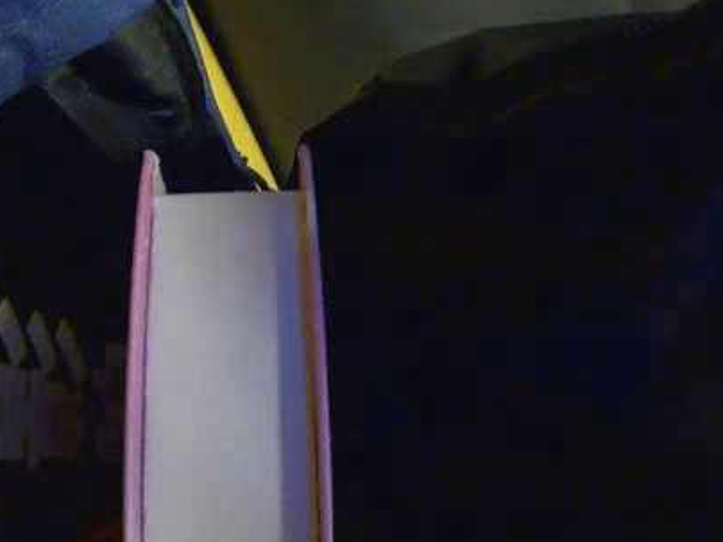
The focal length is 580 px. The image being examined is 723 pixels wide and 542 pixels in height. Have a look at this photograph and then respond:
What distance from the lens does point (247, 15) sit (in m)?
0.361

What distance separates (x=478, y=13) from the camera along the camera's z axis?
34.4cm

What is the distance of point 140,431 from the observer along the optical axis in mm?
90

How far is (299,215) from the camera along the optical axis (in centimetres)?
11.3

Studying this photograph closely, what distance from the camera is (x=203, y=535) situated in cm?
8.6

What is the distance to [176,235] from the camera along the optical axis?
107 millimetres

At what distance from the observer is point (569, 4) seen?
0.323 m

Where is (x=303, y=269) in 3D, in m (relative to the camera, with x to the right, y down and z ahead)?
(-0.011, 0.000, 0.109)

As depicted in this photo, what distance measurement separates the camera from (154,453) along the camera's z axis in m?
0.089

